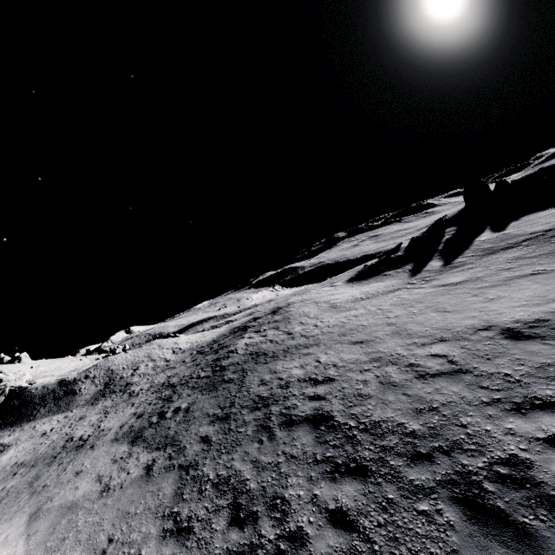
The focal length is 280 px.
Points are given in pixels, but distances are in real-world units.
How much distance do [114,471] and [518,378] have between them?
12.9 metres

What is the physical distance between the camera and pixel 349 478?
19.2 feet

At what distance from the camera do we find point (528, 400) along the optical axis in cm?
598

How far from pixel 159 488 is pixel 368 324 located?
10708 millimetres

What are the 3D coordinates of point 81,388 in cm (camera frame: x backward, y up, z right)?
(-2703, -1085, -1913)

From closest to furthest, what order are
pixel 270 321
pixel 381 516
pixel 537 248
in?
1. pixel 381 516
2. pixel 537 248
3. pixel 270 321

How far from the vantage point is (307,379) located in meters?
10.8

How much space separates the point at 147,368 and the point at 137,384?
14.0 feet

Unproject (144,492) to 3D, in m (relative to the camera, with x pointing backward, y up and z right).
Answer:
(-8.10, -6.27, -3.89)

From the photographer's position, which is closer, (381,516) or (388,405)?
(381,516)

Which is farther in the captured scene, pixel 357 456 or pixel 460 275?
pixel 460 275

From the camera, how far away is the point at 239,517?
6035mm

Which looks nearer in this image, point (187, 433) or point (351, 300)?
point (187, 433)

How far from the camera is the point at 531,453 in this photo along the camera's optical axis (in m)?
4.88

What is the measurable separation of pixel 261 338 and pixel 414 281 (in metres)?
11.9

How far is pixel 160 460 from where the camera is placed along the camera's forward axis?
9367 millimetres

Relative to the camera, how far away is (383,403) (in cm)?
765

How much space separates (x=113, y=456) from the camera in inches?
444

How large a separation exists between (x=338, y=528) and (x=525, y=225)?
91.3 feet

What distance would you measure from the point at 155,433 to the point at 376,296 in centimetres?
1564

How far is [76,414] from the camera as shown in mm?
22297

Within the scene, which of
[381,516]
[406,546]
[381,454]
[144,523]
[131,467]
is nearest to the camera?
[406,546]

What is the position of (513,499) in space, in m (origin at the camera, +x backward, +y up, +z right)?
(-4.35, -3.47, 3.70)
